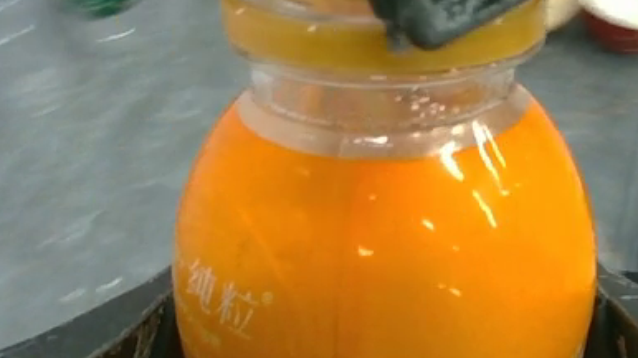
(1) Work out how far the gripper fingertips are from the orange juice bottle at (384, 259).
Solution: 7.8 centimeters
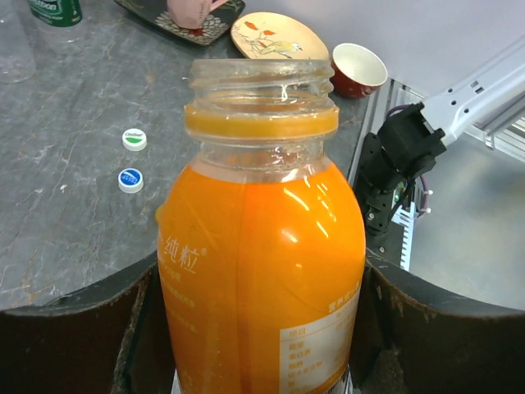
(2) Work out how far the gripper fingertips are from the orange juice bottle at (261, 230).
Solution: 7.9 centimeters
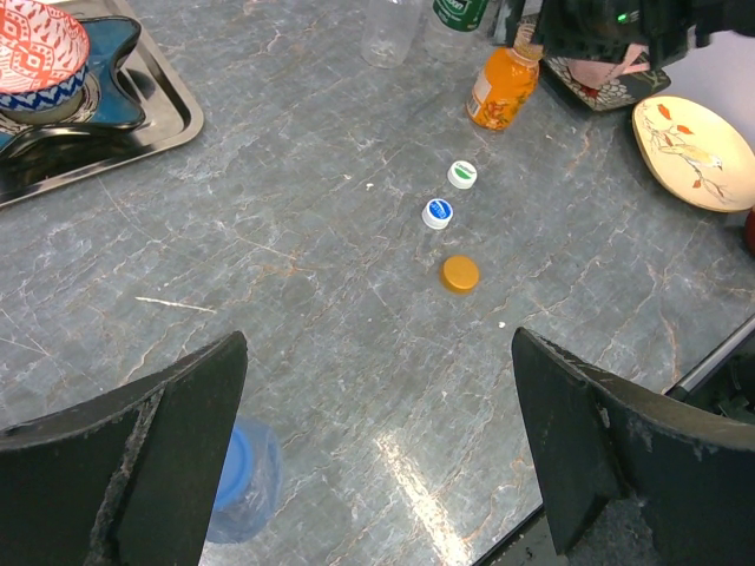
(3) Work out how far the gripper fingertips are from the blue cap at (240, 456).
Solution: 6.8 centimeters
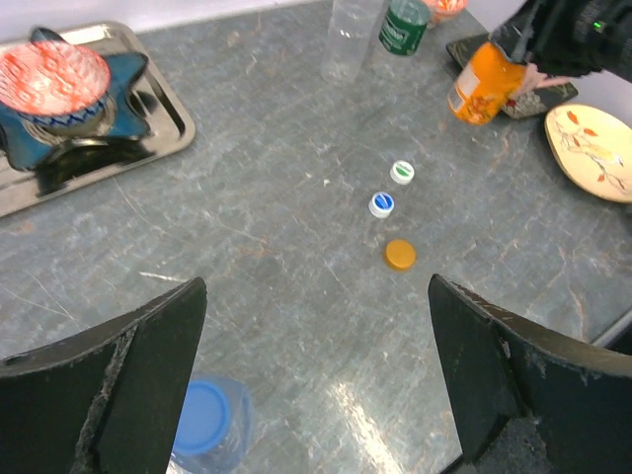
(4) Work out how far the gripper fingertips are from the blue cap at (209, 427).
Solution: 9.6 centimeters
